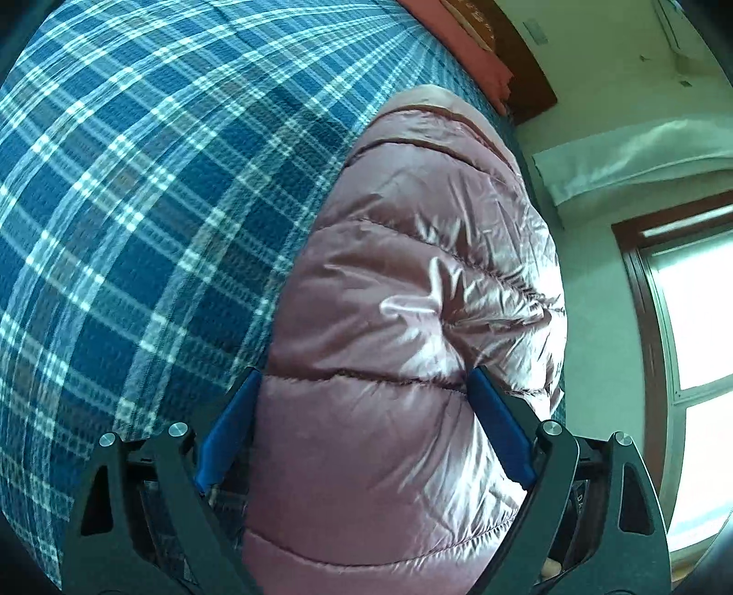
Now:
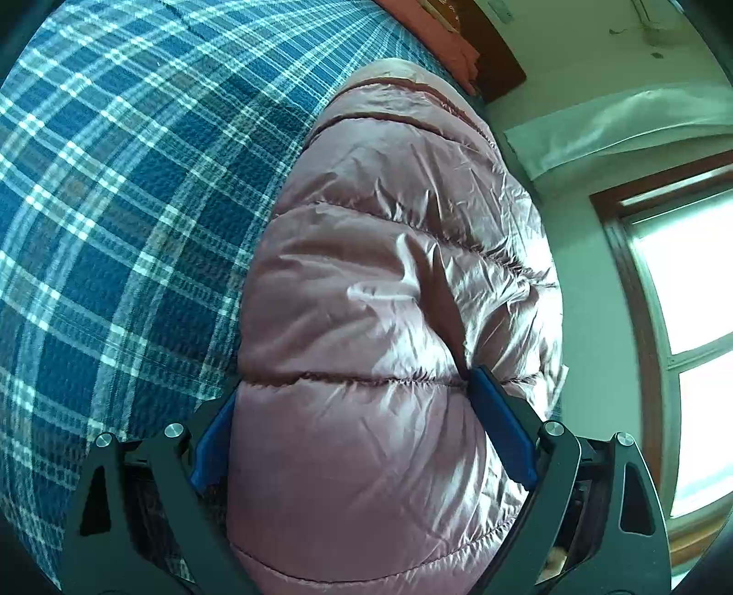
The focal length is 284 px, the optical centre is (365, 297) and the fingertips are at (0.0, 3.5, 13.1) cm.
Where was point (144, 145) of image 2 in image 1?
[194, 147]
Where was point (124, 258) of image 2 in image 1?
[170, 253]
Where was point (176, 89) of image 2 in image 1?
[224, 95]
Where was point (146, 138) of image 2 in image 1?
[195, 141]
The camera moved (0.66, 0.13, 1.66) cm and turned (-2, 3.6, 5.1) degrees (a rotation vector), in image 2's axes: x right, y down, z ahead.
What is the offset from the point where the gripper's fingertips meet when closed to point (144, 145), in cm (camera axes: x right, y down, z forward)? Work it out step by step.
Same point in image 1: (194, 147)
Lens distortion: too large to triangulate
Depth by eye ≈ 12.1 cm
Right of the camera ≈ -14.3 cm
Down from the camera ≈ -9.9 cm
Offset = (right, down, depth) − fingertips = (-14.3, -9.9, 12.1) − (0.0, 3.5, 13.1) = (-14.3, -13.4, -1.0) cm
Between the fingers? no
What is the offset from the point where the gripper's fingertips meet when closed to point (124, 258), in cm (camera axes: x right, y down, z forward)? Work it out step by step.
Same point in image 1: (170, 253)
Lens distortion: too large to triangulate
Depth by eye ≈ 11.2 cm
Right of the camera ≈ -13.2 cm
Down from the camera ≈ -2.1 cm
Offset = (right, down, depth) − fingertips = (-13.2, -2.1, 11.2) − (0.0, 3.5, 13.1) = (-13.2, -5.6, -1.9) cm
Between the fingers? no
